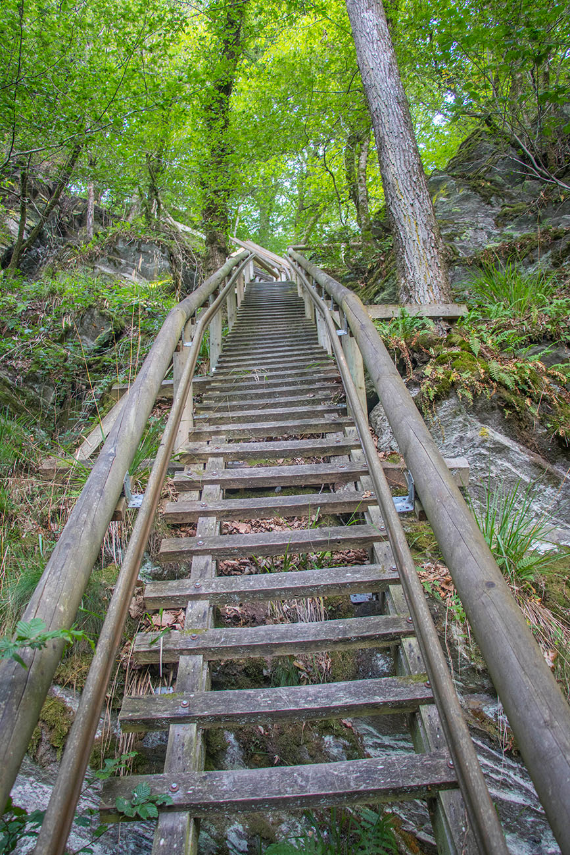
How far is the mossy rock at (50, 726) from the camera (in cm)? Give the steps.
Edges: (62, 699), (40, 763)
Physical size ≈ 30.5 cm
Apparent size = √((62 - 40)² + (763 - 699)²) = 68 px
Focal length ≈ 450 px
Distance from the camera = focal length · physical size / apparent size = 450 · 30.5 / 68 = 201.8 cm
